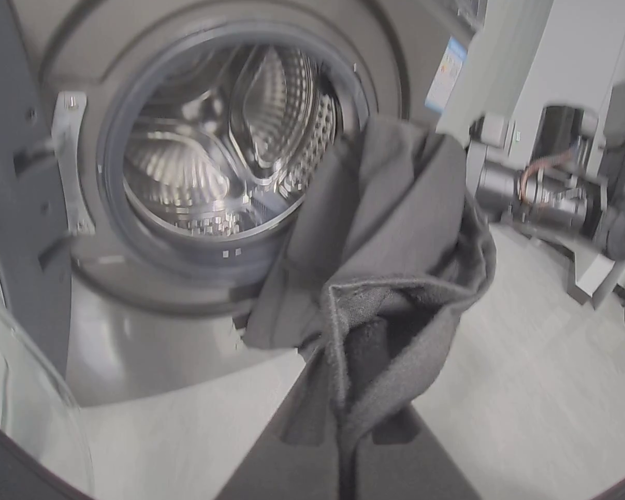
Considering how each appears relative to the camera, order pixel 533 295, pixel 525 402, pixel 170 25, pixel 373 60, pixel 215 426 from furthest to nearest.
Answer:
pixel 533 295 > pixel 525 402 > pixel 215 426 > pixel 373 60 > pixel 170 25

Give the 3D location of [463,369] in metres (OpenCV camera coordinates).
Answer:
(0.422, 0.363, 0.692)

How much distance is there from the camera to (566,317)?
1064mm

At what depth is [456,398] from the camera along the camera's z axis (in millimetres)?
608

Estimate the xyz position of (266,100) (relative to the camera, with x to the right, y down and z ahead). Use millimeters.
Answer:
(-103, -312, 512)

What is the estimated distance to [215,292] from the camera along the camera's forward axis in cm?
37.5

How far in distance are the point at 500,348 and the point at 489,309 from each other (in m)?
0.220

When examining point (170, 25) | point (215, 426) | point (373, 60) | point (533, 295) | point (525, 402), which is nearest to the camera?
point (170, 25)

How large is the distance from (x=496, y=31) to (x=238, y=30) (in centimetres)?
183.8

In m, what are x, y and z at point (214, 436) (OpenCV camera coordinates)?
(-0.183, 0.347, 0.446)

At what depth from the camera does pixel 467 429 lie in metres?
0.533

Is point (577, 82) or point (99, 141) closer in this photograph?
point (99, 141)

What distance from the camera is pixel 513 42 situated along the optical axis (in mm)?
1199

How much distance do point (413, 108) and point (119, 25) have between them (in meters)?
0.357

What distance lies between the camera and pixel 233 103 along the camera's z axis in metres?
0.462

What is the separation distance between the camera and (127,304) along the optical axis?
294mm

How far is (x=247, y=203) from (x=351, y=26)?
0.473m

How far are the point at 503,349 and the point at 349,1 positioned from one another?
3.468 feet

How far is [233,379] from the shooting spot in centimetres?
54.2

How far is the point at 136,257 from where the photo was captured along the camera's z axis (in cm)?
26.8

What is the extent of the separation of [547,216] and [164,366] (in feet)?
1.772

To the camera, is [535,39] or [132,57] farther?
[535,39]

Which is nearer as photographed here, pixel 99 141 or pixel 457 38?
pixel 99 141
